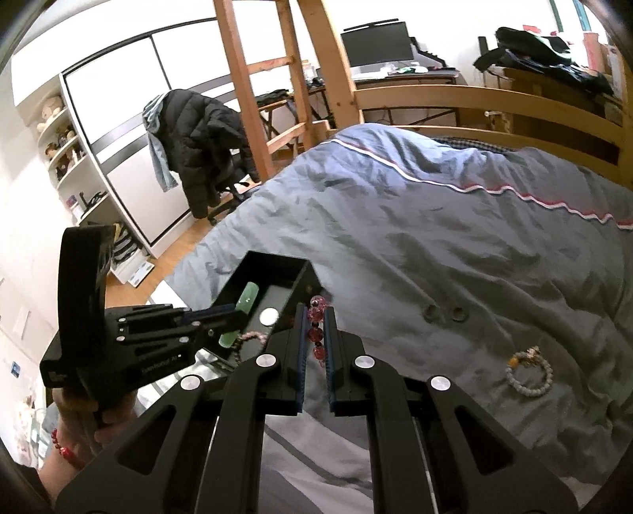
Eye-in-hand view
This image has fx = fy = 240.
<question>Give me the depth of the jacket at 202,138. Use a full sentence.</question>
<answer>The jacket at 202,138 lies at roughly 112.7 centimeters from the camera.</answer>
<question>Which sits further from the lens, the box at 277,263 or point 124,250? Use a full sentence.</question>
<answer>Between the box at 277,263 and point 124,250, the one that lies farther from the camera is point 124,250.</answer>
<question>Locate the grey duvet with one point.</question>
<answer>455,237</answer>
